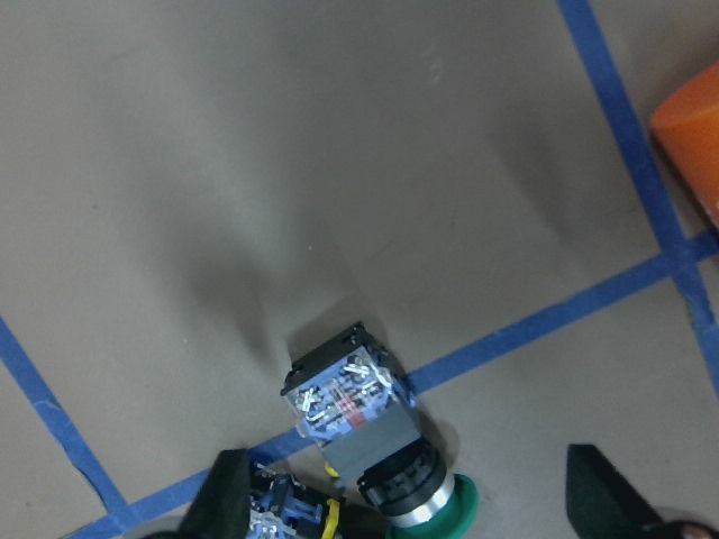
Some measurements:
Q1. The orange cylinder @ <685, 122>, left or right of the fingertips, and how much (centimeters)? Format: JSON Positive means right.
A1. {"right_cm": 8.6}

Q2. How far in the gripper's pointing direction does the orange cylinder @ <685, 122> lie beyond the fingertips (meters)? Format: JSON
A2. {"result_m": 0.010}

